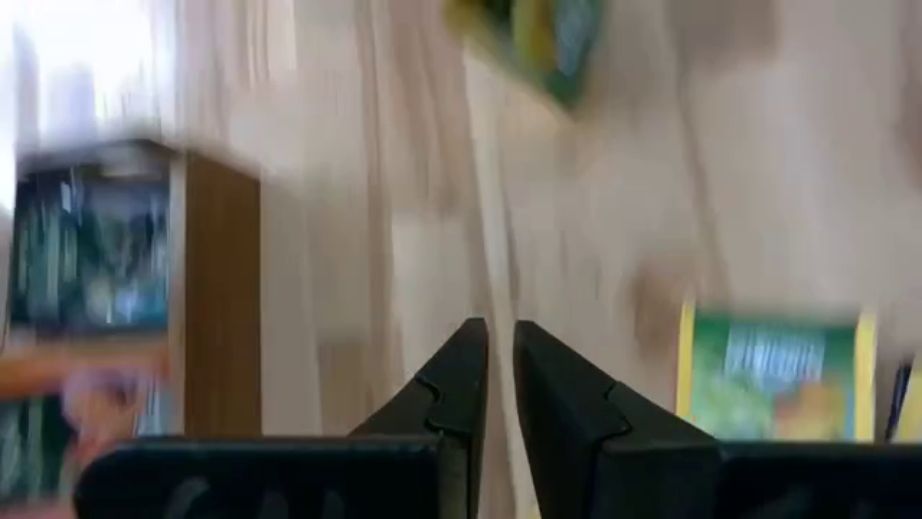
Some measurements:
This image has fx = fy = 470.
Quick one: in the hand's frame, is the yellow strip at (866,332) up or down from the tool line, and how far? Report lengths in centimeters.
For the arm to point straight at the yellow strip at (866,332), its up/down shift in the end effector's frame is 2.4 cm down.
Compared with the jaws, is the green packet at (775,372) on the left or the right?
The answer is right.
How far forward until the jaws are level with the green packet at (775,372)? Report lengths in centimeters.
Roughly 5.0 cm.
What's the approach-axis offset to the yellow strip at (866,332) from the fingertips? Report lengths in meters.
0.051 m from the fingertips.
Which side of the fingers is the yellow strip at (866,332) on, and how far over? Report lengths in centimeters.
For the yellow strip at (866,332): 13.4 cm to the right.
